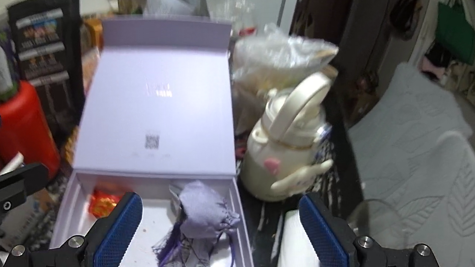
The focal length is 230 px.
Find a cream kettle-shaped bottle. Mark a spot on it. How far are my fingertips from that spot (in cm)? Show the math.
Where the fingertips would meet: at (222, 193), depth ≈ 12.9 cm
Cream kettle-shaped bottle: at (286, 154), depth ≈ 26.7 cm
Forward = object depth - fingertip depth = 26.7 - 12.9 = 13.8 cm
Right of the fingertips ≈ 7.9 cm
Down from the fingertips ≈ -0.8 cm
Distance = √(forward² + right² + down²) = √(13.8² + 7.9² + (-0.8)²) = 15.9 cm
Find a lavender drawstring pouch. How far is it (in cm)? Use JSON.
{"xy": [205, 209], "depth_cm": 22.3}
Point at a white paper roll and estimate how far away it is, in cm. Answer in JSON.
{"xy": [296, 255], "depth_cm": 24.4}
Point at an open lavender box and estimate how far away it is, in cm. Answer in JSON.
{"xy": [244, 233], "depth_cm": 23.6}
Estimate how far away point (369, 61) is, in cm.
233.8
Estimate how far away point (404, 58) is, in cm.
136.9
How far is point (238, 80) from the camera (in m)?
0.359
